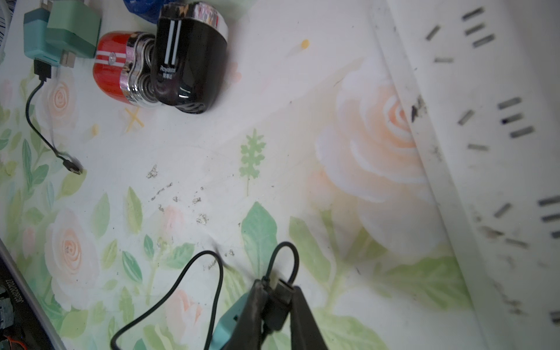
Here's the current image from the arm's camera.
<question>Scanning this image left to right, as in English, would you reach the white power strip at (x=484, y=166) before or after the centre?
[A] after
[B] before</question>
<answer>A</answer>
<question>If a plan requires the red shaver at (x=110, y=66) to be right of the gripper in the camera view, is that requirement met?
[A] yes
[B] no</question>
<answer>B</answer>
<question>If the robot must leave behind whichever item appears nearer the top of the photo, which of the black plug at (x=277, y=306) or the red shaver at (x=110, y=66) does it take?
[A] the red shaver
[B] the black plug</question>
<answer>B</answer>
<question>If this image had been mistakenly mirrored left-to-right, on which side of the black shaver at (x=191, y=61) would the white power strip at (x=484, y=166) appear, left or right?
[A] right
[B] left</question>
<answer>B</answer>
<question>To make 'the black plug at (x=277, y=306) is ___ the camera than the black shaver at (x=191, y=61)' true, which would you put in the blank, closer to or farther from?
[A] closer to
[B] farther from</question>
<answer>A</answer>
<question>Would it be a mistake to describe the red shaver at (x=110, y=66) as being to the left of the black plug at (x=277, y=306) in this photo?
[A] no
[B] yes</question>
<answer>A</answer>
